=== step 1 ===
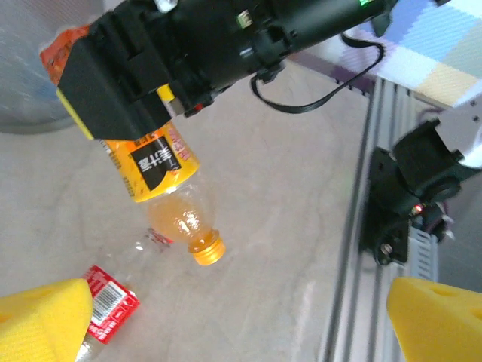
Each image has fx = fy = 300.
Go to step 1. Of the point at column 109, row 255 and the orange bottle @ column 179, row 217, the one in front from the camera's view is the orange bottle @ column 179, row 217.
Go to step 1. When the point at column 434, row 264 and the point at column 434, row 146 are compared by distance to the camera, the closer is the point at column 434, row 146.
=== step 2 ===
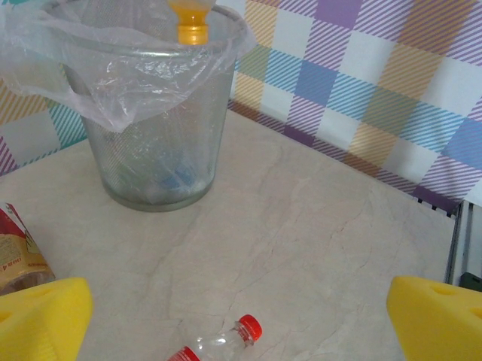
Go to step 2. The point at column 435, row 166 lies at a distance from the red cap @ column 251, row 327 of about fifty-four centimetres.
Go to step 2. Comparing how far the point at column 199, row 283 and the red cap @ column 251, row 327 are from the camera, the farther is the point at column 199, row 283.
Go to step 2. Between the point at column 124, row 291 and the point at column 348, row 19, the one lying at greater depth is the point at column 348, row 19.
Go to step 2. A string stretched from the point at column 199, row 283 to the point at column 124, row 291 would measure ten centimetres.
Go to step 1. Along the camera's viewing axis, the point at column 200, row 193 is twenty-four centimetres out.
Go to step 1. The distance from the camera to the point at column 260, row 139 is forty-eight centimetres.
